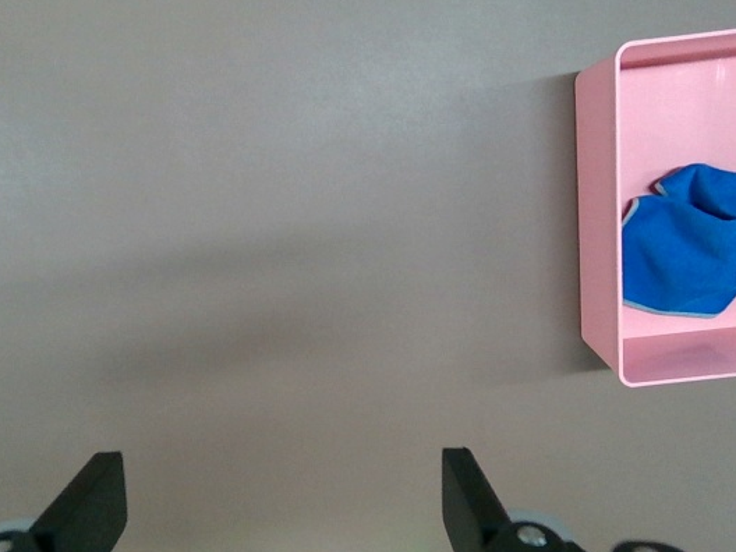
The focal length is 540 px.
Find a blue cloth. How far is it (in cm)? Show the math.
Position in the image: (694, 259)
Edges: (686, 315), (696, 165)
Size in the image = sqrt((696 - 686)**2 + (315 - 165)**2) = 150 px
Physical size ~ 16.5 cm
Depth = focal length * physical size / size in the image = 540 * 16.5 / 150 = 59.4 cm
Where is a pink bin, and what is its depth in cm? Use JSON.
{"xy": [594, 232], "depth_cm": 55.2}
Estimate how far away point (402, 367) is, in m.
0.626
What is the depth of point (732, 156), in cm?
57.6
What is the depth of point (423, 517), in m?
0.664
